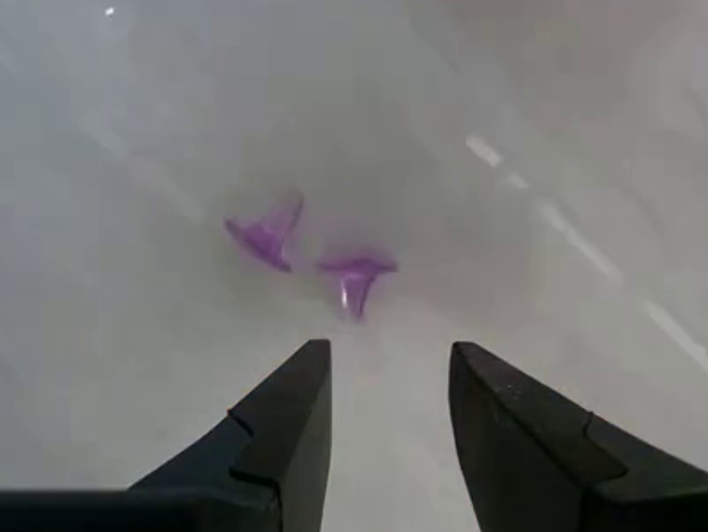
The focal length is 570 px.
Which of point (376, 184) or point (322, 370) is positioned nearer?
point (322, 370)

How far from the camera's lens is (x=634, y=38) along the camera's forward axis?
0.165 meters

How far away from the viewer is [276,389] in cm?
8.2

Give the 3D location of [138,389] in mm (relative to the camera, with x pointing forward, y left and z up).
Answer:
(186, 70, -40)

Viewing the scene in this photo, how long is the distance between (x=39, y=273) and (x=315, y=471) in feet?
0.454

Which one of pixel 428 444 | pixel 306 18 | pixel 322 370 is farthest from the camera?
pixel 428 444

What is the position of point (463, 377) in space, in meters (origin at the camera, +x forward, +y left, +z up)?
(0.096, -0.018, -0.019)

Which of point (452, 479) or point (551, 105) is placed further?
point (452, 479)

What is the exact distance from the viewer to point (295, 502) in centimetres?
6.5

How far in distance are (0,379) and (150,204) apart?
78 mm

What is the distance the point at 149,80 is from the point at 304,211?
0.193ft

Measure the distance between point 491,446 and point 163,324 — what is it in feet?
0.415

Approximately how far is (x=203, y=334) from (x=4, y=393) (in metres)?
0.070

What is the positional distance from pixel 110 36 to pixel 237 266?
76mm

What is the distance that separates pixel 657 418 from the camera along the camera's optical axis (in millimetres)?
186

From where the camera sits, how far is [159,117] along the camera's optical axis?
171 millimetres

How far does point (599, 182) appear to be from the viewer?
17.3 cm

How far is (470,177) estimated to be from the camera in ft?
0.567

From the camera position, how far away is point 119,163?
17.3 cm

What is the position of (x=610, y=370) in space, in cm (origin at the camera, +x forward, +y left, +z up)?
(18.3, -8.2, -3.3)

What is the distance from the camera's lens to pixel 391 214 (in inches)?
6.89

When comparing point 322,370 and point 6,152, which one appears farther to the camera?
point 6,152

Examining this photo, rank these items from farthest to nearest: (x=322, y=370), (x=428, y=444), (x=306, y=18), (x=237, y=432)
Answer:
(x=428, y=444)
(x=306, y=18)
(x=322, y=370)
(x=237, y=432)
